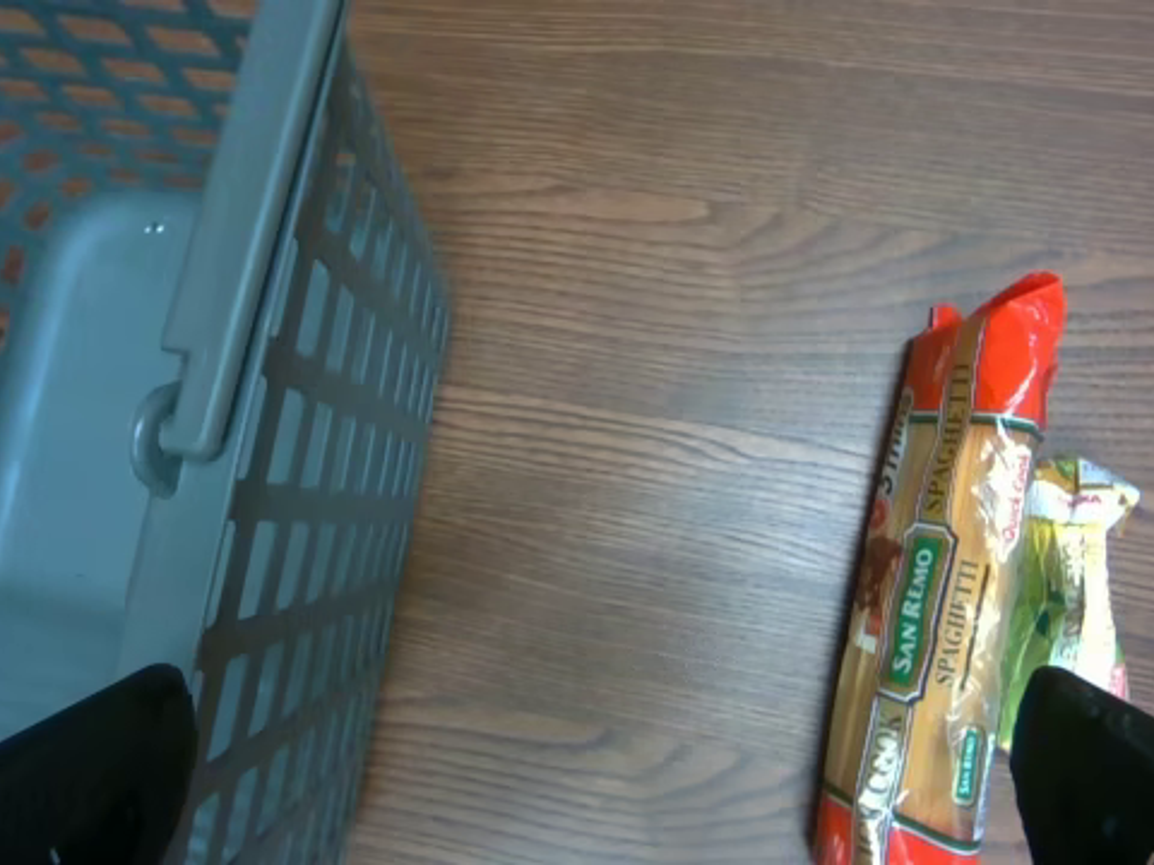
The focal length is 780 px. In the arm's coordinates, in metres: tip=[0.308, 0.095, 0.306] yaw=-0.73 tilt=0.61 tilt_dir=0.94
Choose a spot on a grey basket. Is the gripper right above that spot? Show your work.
Grey basket: at (135, 315)
Going straight down, the gripper lands at: (633, 591)
Offset right in the image ≈ -0.283 m
Offset up in the image ≈ 0.152 m
Image right, in the arm's axes = (cos(yaw), sin(yaw)) = (cos(-0.73), sin(-0.73)) = (0.745, -0.667)
Image up, in the arm's axes = (-sin(yaw), cos(yaw)) = (0.667, 0.745)
Move = offset right * image right + offset up * image up = -0.283 * (0.745, -0.667) + 0.152 * (0.667, 0.745) = (-0.109, 0.302) m
Target = tip + move = (0.308, 0.095) + (-0.109, 0.302) = (0.199, 0.397) m
Length of the move = sqrt((-0.109)^2 + 0.302^2) = 0.321 m
Lined up (within 0.02 m)? 0.321 >= 0.02, so no
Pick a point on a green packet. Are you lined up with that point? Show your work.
Green packet: at (1080, 503)
Going straight down, the gripper lands at: (633, 591)
Offset right in the image ≈ 0.200 m
Offset up in the image ≈ 0.042 m
Image right, in the arm's axes = (cos(yaw), sin(yaw)) = (cos(-0.73), sin(-0.73)) = (0.745, -0.667)
Image up, in the arm's axes = (-sin(yaw), cos(yaw)) = (0.667, 0.745)
Move = offset right * image right + offset up * image up = 0.200 * (0.745, -0.667) + 0.042 * (0.667, 0.745) = (0.177, -0.102) m
Target = tip + move = (0.308, 0.095) + (0.177, -0.102) = (0.485, -0.007) m
Length of the move = sqrt(0.177^2 + (-0.102)^2) = 0.204 m
Lined up (within 0.02 m)? 0.204 >= 0.02, so no
